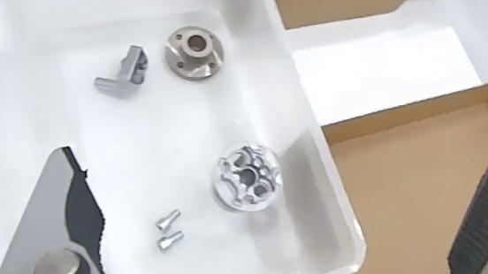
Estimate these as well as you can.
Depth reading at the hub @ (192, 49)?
41.3cm
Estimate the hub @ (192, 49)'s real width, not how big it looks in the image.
5.5cm
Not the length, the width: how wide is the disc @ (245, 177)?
6.3cm
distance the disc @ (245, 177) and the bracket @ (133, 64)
14.3cm
